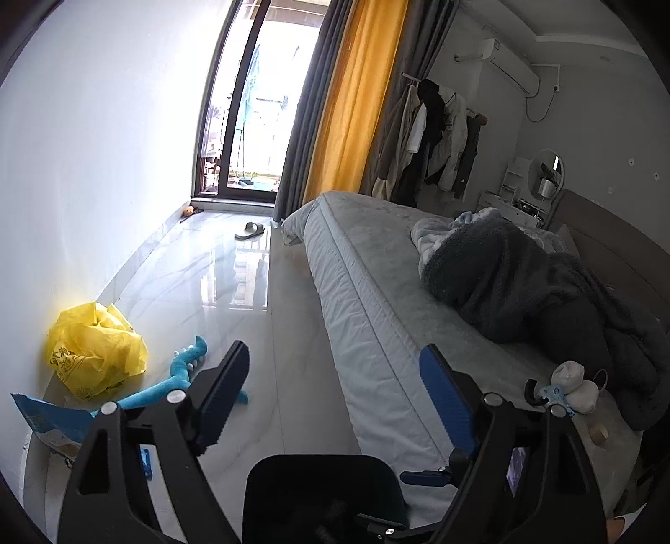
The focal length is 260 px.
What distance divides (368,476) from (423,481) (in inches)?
7.19

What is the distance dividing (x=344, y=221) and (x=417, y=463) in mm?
720

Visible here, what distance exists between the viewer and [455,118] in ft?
5.186

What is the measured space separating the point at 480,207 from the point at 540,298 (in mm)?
2380

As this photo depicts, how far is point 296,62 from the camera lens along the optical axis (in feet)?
5.049

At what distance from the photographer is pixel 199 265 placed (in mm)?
1174

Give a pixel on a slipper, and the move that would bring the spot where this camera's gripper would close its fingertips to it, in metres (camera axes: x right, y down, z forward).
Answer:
(250,229), offset (-0.551, -0.355, 1.504)

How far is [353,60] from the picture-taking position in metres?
1.335

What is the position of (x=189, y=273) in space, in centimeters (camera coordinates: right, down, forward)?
(-68.5, -1.8, 109.1)

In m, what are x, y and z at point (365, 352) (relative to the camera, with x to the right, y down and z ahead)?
(0.060, 0.140, 0.466)

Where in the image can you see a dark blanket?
(524,289)

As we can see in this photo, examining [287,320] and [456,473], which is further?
[287,320]

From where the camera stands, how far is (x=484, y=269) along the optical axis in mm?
392

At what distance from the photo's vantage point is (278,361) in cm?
80.7

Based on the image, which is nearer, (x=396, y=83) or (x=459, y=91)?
(x=396, y=83)

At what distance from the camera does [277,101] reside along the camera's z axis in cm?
170.5

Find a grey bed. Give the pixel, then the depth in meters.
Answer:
(377, 293), 0.504 meters

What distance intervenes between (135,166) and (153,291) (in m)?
0.580

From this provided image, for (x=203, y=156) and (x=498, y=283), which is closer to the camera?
(x=498, y=283)

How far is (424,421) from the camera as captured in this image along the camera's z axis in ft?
0.973
